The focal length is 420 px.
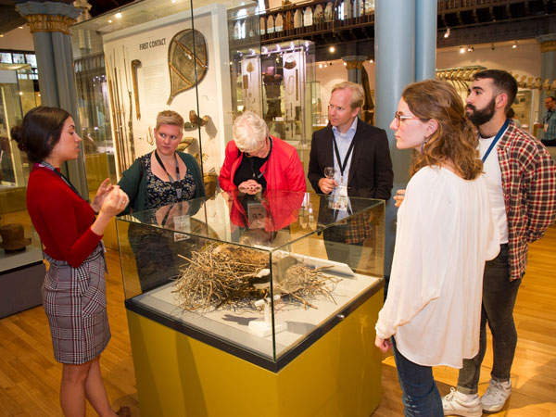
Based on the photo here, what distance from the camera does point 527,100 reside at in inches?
430

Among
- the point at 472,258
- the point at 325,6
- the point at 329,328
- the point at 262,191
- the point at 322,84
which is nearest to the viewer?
the point at 472,258

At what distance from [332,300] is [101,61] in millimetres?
4764

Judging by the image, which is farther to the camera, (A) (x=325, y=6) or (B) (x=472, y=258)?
(A) (x=325, y=6)

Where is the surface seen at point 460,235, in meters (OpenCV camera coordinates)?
(0.61, 0.09, 1.44)

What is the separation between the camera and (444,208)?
141 centimetres

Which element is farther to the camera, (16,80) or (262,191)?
(16,80)

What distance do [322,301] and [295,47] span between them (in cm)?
642

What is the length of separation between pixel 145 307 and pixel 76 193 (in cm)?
64

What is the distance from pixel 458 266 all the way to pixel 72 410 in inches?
74.9

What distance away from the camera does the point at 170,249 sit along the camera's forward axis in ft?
6.48

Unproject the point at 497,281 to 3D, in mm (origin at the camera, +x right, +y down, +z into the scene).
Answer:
(1146, 381, 2249)

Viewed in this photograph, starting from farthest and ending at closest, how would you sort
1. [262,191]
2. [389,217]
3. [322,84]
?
[322,84] > [389,217] > [262,191]

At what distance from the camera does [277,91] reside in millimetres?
7529

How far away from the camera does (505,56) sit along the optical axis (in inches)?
470

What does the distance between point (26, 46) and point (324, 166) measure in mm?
17593

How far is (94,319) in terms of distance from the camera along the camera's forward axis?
6.65ft

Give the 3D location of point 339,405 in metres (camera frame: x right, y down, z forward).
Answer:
(0.30, 0.95, 2.06)

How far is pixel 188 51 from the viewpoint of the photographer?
14.2ft

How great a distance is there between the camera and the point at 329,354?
6.14 feet

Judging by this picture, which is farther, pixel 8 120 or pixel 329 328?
pixel 8 120

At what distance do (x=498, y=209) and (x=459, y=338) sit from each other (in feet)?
2.95

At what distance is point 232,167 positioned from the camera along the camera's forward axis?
3068mm
